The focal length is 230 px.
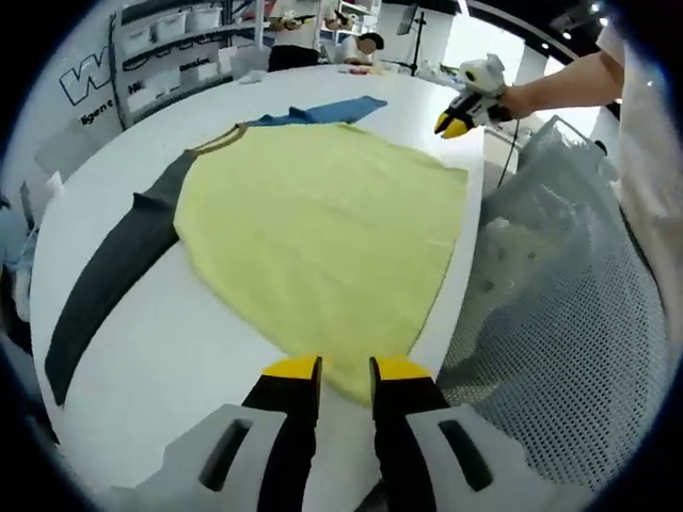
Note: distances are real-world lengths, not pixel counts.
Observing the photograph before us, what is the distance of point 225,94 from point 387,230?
0.848 metres

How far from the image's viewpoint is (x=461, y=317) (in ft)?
0.597

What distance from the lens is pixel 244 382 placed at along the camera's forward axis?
13.0cm

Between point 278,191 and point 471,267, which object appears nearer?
point 471,267

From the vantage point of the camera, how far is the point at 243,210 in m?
0.224

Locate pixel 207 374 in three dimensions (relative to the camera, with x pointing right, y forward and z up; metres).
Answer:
(-0.101, 0.127, -0.087)

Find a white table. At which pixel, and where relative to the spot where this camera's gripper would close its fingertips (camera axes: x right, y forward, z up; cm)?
(160,341), offset (-15.1, 0.7, -2.1)

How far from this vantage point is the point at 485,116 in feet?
0.917

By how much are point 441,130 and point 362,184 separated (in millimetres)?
220

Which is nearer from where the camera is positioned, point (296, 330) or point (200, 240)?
point (296, 330)

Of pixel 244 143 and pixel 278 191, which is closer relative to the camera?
pixel 278 191

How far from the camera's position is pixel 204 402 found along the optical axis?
0.113m

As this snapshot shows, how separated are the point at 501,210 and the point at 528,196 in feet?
0.169

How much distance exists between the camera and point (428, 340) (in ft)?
0.536

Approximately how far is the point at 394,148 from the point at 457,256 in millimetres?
225

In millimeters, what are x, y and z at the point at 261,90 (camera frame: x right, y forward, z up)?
(-297, 607, 590)

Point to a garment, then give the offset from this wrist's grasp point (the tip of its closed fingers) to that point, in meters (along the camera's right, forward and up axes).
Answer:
[320, 240], offset (-0.021, 0.086, 0.065)

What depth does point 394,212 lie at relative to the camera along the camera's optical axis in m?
0.246

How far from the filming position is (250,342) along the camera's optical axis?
0.148 meters
